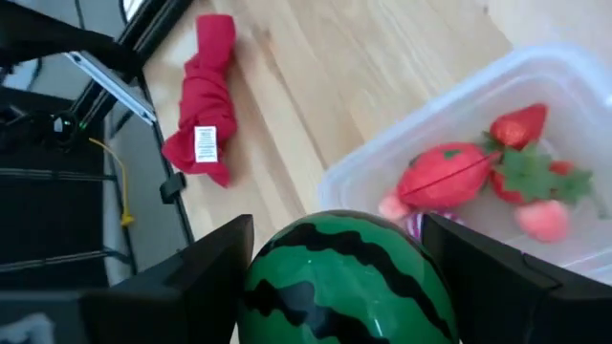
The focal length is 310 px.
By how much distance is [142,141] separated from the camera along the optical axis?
6.593 ft

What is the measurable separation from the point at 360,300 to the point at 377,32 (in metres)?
0.295

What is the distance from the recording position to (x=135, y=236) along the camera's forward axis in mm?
1985

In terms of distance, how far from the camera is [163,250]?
181.0 cm

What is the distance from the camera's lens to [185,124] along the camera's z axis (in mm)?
382

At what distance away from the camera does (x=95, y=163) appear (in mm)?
2150

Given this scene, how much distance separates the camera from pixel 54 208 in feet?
6.341

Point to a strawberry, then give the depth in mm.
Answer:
(518, 124), 209 mm

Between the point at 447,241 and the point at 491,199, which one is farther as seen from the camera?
the point at 491,199

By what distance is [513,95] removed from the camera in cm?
19.6

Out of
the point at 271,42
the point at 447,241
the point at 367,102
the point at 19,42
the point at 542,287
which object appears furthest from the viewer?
the point at 271,42

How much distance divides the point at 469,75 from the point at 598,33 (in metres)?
0.081

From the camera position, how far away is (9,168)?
1.786 metres

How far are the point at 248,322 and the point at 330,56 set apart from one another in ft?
0.999

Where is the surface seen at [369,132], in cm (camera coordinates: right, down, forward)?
(6.1, -4.0, 30.1)

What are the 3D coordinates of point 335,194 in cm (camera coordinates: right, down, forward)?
(2.1, 1.6, 23.1)

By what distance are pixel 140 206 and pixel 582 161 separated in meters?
2.176

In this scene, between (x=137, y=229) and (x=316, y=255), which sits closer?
(x=316, y=255)

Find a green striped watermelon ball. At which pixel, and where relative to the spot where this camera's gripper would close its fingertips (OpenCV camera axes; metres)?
[349,277], offset (-0.001, 0.005, -0.041)
